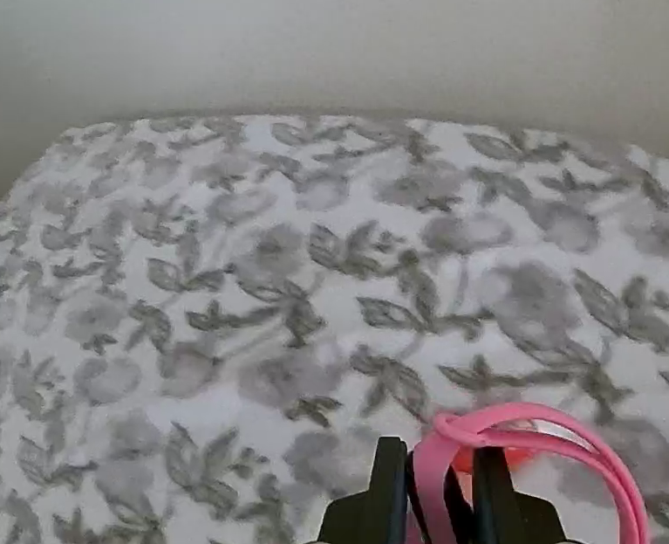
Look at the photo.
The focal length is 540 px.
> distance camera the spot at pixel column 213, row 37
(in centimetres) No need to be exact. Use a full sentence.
The spot at pixel column 213, row 37 appears at a camera distance of 58 centimetres.
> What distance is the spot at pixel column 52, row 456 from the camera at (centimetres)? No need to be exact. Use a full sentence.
The camera is separated from the spot at pixel column 52, row 456 by 36 centimetres.
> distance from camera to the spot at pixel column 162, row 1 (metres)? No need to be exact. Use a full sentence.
The spot at pixel column 162, row 1 has a depth from the camera of 0.57 metres.
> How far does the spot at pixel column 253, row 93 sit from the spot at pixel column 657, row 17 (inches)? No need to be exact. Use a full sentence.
The vector from the spot at pixel column 657, row 17 to the spot at pixel column 253, row 93 has a length of 18 inches.
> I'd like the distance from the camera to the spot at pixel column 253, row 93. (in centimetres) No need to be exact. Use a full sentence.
In this image, the depth of the spot at pixel column 253, row 93 is roughly 62 centimetres.
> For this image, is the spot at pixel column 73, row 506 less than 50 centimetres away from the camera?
yes
